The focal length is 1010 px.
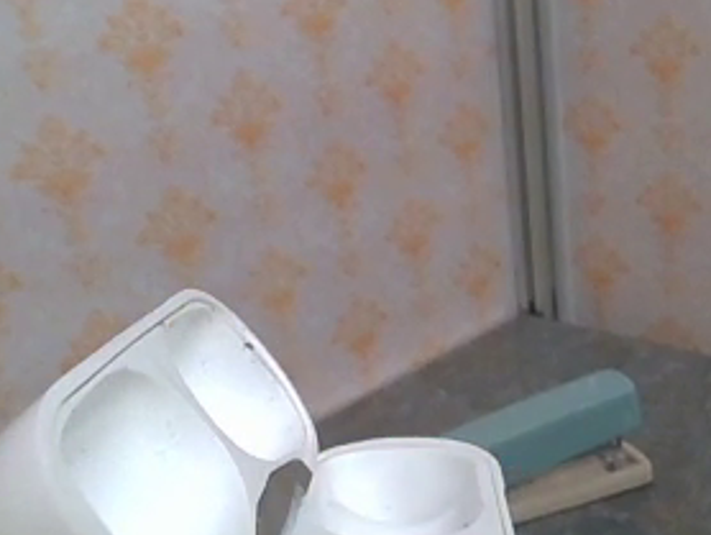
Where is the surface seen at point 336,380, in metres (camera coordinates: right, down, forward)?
(-0.015, 0.089, 0.787)

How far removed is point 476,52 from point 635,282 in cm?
23.8

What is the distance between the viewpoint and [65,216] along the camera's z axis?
2.044 feet

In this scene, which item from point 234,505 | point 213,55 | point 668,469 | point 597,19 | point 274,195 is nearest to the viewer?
point 234,505

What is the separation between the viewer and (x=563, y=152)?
876mm

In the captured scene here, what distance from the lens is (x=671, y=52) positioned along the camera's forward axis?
2.541 feet

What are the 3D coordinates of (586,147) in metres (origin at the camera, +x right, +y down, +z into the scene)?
(0.198, -0.102, 0.859)

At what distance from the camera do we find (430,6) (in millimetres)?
805

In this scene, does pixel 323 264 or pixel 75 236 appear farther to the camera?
pixel 323 264

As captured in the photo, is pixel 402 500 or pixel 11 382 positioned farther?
pixel 11 382

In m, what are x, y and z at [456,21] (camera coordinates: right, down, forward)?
(0.083, -0.199, 0.828)

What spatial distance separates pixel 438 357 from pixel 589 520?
0.865 ft

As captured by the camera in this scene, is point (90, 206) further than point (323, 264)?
No

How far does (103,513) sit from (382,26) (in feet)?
2.42

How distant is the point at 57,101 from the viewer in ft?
2.00

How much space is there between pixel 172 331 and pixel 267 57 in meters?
0.64

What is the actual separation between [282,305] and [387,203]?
0.412 ft

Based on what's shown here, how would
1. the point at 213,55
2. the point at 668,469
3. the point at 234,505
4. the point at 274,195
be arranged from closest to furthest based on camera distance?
the point at 234,505 < the point at 668,469 < the point at 213,55 < the point at 274,195

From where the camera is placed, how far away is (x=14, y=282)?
607mm

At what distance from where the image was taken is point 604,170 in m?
0.85

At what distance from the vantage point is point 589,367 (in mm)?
761

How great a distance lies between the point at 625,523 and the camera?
560 millimetres

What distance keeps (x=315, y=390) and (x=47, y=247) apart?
24.6cm
